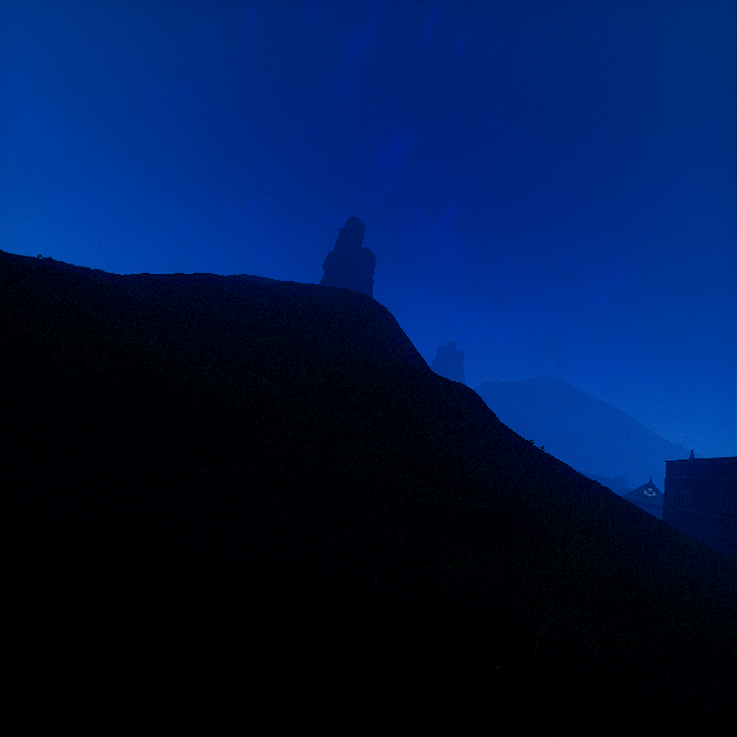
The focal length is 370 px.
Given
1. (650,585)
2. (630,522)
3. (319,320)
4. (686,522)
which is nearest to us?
(650,585)

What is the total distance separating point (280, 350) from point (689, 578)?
2855cm

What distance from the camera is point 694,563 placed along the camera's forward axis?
24094 millimetres

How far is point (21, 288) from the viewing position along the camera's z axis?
55.4 ft

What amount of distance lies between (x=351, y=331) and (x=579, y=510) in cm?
2504

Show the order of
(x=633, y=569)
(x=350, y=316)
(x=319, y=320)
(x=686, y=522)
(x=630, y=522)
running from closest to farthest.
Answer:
(x=633, y=569) → (x=630, y=522) → (x=319, y=320) → (x=350, y=316) → (x=686, y=522)

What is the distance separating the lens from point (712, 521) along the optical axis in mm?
40531

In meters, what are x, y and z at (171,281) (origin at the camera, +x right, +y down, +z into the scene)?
(-18.41, -8.10, 34.34)

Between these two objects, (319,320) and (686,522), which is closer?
(319,320)

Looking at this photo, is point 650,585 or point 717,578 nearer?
point 650,585

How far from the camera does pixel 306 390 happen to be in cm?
2239

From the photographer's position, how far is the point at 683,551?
25.6 m

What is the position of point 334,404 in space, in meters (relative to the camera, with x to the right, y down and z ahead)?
(-2.00, 2.14, 21.72)

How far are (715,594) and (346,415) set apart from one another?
21.4 m

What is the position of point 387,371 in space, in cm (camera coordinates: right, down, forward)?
(146, 22, 2827)

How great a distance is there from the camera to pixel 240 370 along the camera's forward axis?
22.9 meters

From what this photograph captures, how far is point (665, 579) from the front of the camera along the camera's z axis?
19719 millimetres

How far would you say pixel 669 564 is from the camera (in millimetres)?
22891

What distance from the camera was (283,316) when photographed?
113 feet

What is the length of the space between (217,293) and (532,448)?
106 ft

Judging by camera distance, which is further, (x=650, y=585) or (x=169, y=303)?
(x=169, y=303)

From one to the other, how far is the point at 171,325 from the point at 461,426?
21.7 meters

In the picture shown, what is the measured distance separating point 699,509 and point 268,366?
169ft
